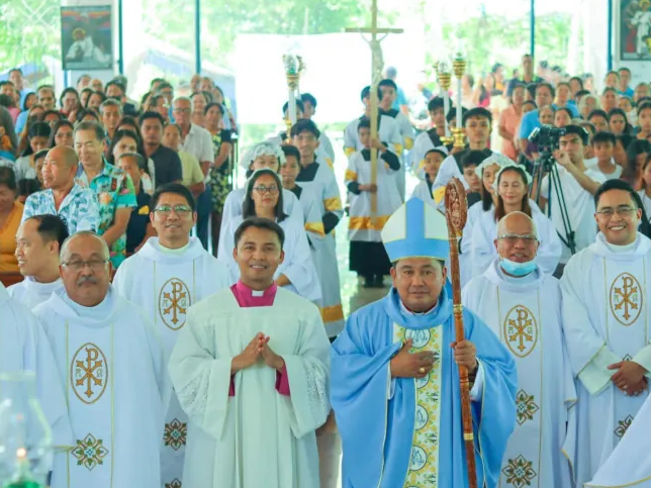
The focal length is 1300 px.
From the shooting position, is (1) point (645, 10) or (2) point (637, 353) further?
(1) point (645, 10)

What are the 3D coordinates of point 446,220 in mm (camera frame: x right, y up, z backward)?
(461, 89, -4939)

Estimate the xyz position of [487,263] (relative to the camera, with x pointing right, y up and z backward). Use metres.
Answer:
(0.97, -0.11, -7.72)

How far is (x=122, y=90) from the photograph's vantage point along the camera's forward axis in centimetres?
1600

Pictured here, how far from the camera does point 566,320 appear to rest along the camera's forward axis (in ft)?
21.0

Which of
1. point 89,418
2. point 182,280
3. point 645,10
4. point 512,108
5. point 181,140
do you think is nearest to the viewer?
point 89,418

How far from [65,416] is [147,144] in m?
5.71

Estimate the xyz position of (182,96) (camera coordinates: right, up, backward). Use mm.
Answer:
(-1525, 1576, -13950)

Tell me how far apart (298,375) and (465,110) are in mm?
7145

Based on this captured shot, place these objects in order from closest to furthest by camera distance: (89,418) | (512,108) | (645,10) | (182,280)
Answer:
(89,418) < (182,280) < (512,108) < (645,10)

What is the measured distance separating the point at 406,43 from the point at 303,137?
10604 mm

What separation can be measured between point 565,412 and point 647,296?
0.72 meters

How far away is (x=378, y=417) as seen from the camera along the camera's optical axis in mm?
5297

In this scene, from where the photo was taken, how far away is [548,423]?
6.40 metres

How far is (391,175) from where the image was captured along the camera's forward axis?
13.4m

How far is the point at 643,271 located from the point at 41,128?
19.7ft

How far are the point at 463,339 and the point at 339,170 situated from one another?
1721cm

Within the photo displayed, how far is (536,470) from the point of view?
6355 millimetres

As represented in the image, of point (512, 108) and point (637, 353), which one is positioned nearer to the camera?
point (637, 353)

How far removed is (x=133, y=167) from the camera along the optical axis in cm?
918

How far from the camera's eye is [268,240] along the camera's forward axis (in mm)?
5752

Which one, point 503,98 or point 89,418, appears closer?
point 89,418

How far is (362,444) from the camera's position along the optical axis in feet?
17.4
